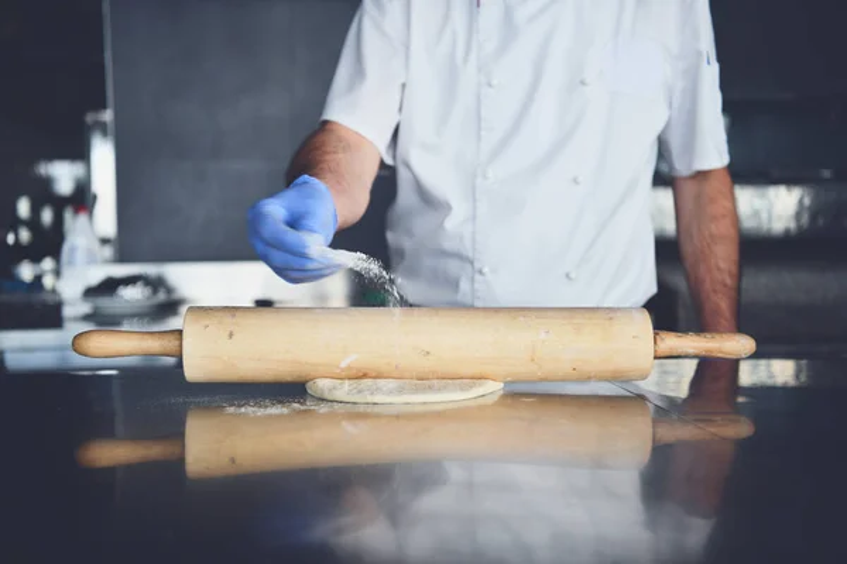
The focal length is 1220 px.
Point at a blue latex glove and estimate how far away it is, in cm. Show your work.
Location: (295, 230)
Edge pixels: (292, 282), (298, 178)
Apparent size = sqrt((298 - 292)**2 + (282 - 178)**2) = 104 px
Actual size ~ 11.4 cm
Depth = focal length * actual size / apparent size = 1220 * 11.4 / 104 = 133.7 cm
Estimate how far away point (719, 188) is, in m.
1.790
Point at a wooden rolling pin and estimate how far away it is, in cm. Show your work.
Location: (412, 347)
Edge pixels: (74, 347), (751, 341)
Apparent size = sqrt((751 - 74)**2 + (347 - 341)**2) = 677 px
Actual size ~ 65.9 cm
Depth = focal length * actual size / apparent size = 1220 * 65.9 / 677 = 118.8 cm
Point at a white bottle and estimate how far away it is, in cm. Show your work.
Location: (78, 258)
Edge pixels: (67, 316), (86, 207)
Apparent size = sqrt((86 - 67)**2 + (316 - 207)**2) = 111 px
Actual size ~ 23.5 cm
Depth = focal length * actual size / apparent size = 1220 * 23.5 / 111 = 258.3 cm
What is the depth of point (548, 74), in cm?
170.5
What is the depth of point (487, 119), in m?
1.707
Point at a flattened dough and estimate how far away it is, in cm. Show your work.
Location: (400, 389)
Edge pixels: (307, 389), (501, 388)
Apparent size = sqrt((501 - 307)**2 + (389 - 388)**2) = 194 px
Actual size ~ 19.0 cm
Depth = focal length * actual size / apparent size = 1220 * 19.0 / 194 = 119.5 cm
